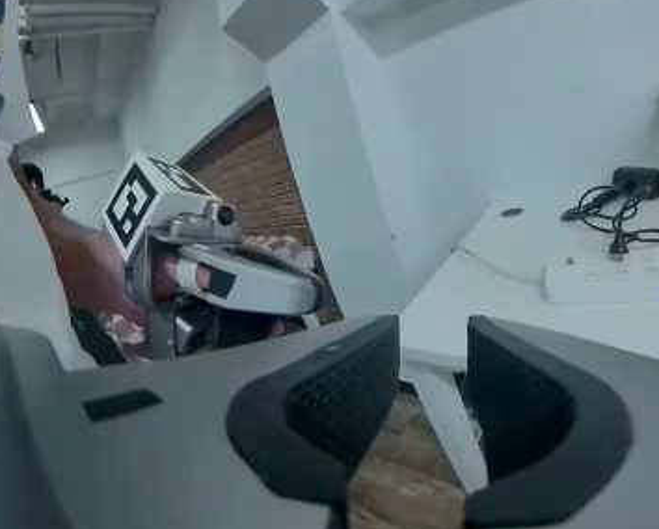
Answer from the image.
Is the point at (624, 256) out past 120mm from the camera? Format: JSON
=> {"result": true}
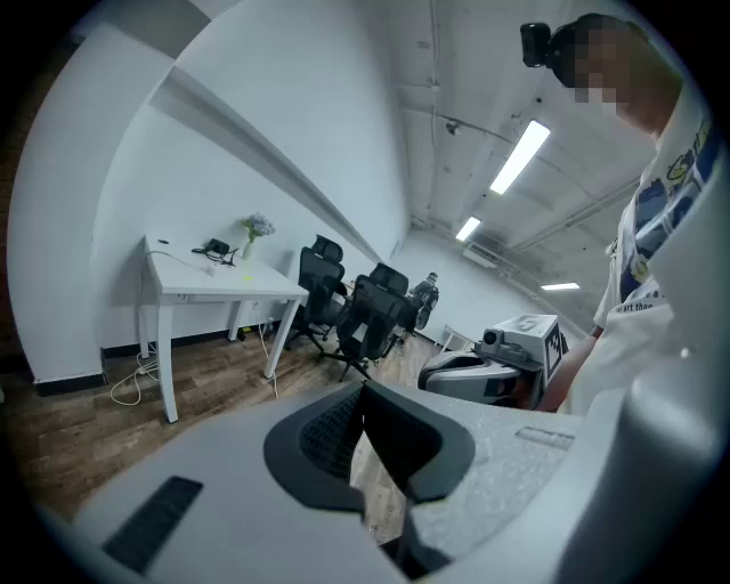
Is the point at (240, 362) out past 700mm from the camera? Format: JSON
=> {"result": true}
